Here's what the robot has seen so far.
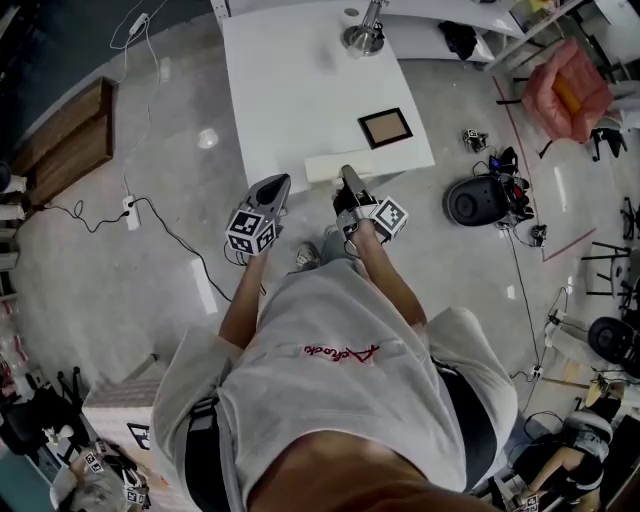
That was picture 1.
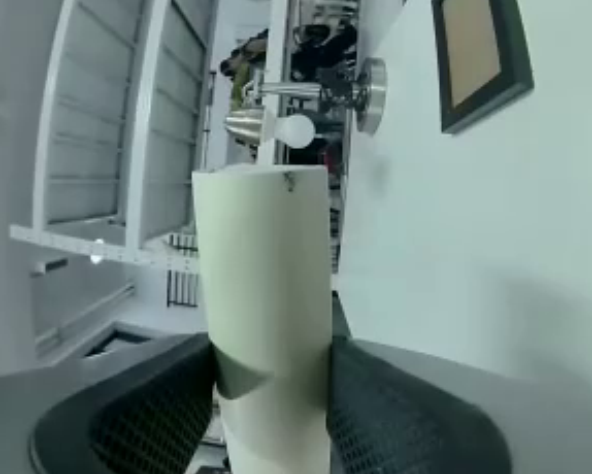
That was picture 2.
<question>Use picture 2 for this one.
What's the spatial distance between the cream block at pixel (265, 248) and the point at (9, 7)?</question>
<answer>It comes to 94.4 inches.</answer>
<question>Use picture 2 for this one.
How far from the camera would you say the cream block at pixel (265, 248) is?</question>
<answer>Somewhere near 3.4 inches.</answer>
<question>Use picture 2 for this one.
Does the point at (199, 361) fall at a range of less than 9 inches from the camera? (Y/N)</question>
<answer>Y</answer>
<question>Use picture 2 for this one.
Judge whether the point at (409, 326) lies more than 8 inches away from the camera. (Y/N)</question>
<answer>Y</answer>
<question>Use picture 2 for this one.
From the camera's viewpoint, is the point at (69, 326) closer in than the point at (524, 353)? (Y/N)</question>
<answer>N</answer>
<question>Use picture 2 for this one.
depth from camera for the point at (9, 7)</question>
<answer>The point at (9, 7) sits about 43.4 inches away.</answer>
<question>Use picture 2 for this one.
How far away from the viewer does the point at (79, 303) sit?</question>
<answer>190.0 inches or so.</answer>
